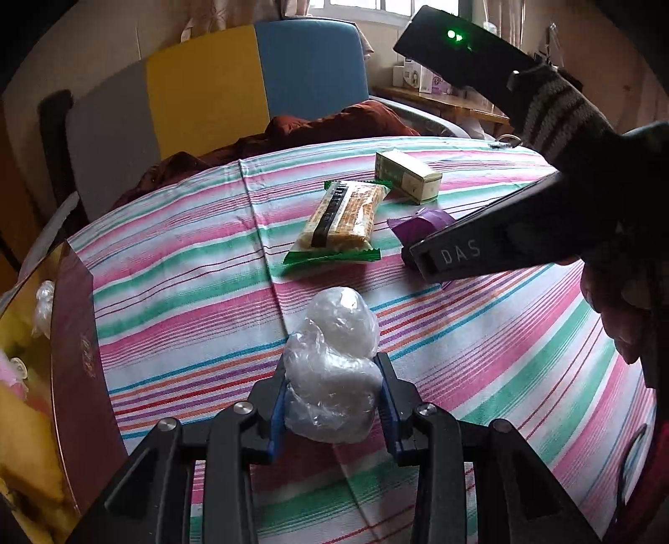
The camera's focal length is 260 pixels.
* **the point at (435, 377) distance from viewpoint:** 12 cm.
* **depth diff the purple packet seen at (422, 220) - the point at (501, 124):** -65 cm.
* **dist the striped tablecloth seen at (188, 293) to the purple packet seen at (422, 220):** 16 cm.
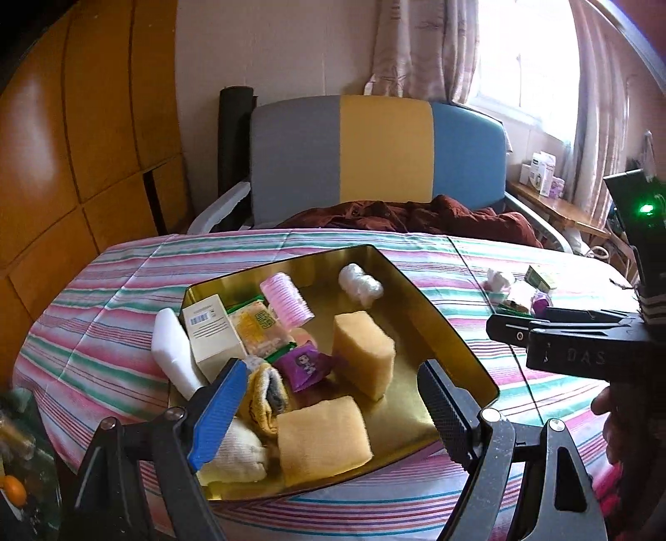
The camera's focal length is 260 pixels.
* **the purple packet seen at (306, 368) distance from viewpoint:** 23 cm.
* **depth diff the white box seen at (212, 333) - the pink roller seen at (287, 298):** -4 cm.
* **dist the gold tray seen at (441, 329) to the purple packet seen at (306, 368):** 15 cm.
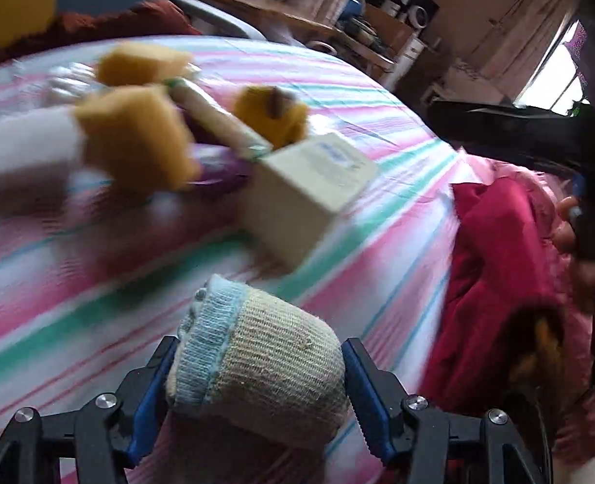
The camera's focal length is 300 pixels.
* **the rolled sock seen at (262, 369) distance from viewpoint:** 9 cm.
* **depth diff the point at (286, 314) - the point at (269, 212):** -7 cm.
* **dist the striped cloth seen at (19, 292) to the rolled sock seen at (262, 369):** 13 cm.
